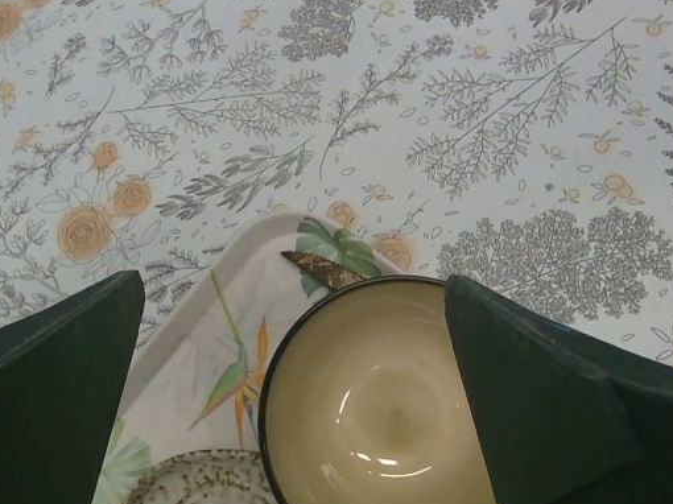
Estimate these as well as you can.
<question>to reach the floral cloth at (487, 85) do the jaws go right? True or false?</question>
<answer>True</answer>
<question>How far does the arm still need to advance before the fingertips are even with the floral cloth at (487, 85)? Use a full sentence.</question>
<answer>The floral cloth at (487, 85) lies ahead of the gripper tips, along the gripper axis, by 7.9 in.</answer>
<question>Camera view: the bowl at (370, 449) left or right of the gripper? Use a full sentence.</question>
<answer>With respect to the fingers, the bowl at (370, 449) is located on the right.</answer>
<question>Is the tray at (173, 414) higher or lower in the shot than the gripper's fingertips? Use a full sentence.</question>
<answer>The tray at (173, 414) is lower in the shot.</answer>
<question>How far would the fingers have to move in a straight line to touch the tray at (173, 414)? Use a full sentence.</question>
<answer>Right now, the tray at (173, 414) is 7.8 in from the gripper tips.</answer>
